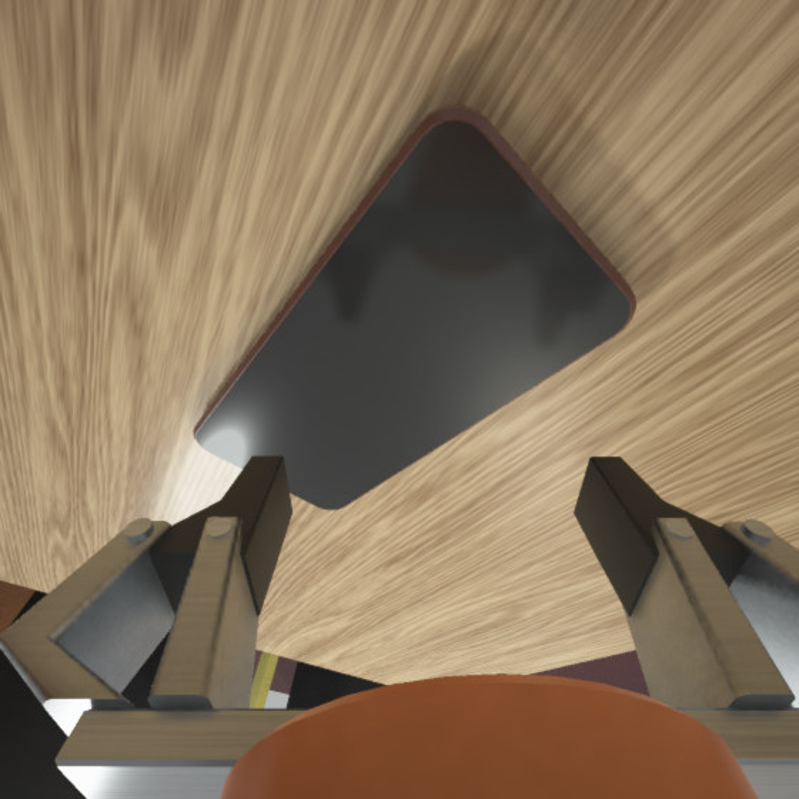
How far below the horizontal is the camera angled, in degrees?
46°

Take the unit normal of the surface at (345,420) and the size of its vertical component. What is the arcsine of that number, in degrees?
90°

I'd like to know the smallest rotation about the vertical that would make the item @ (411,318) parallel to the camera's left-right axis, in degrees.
50°

